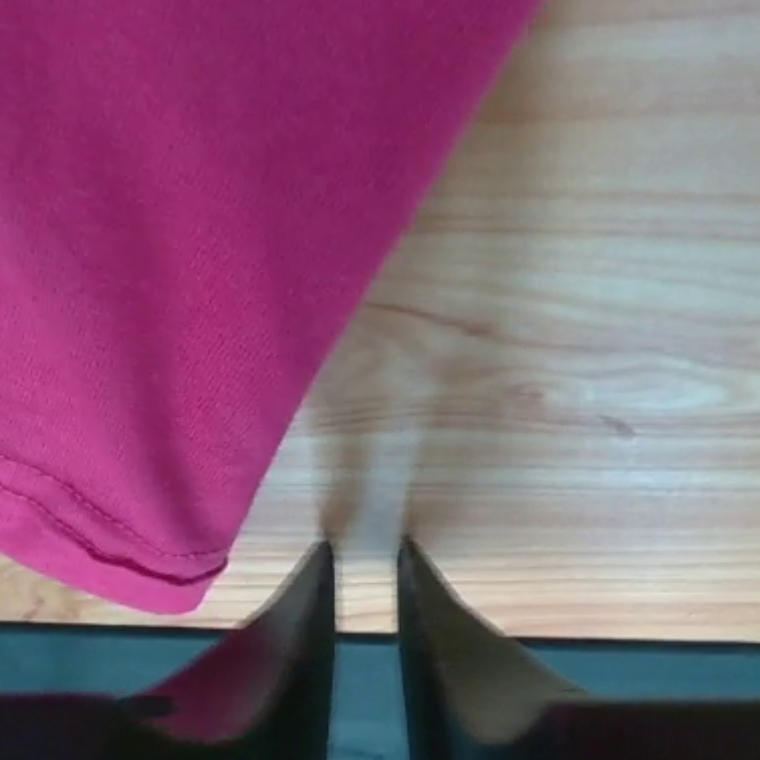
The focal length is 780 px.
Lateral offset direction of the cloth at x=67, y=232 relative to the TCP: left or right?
left
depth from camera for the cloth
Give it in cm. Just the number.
9.4
